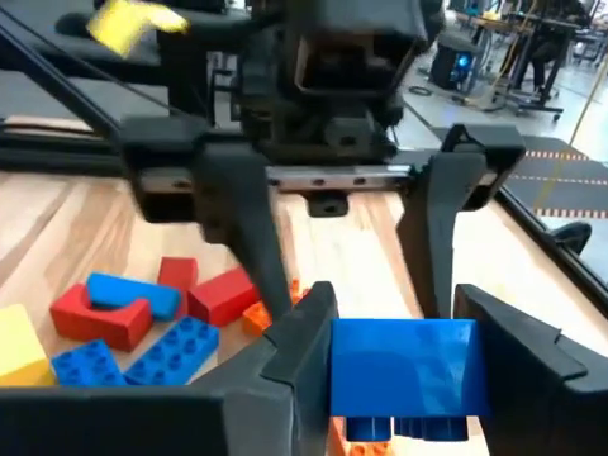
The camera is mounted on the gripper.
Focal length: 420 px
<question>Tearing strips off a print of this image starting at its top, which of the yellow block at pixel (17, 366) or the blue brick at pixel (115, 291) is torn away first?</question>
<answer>The blue brick.</answer>
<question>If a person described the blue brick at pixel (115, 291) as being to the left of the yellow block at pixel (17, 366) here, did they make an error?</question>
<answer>Yes.</answer>
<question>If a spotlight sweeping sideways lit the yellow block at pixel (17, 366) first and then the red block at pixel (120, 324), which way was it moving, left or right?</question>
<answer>Right.</answer>
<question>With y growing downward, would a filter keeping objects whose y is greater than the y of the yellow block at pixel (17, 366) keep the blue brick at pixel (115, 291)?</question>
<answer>No.</answer>
